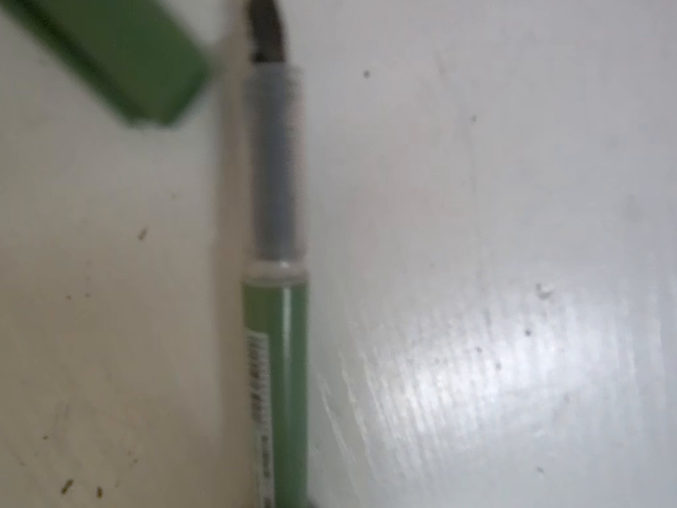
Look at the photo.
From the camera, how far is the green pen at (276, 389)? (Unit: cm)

7.4

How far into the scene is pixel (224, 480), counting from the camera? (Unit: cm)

8.6

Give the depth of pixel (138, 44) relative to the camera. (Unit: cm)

6.4

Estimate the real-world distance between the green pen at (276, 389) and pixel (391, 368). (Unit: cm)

2.5

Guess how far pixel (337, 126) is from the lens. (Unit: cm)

7.7

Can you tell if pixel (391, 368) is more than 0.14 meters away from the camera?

No

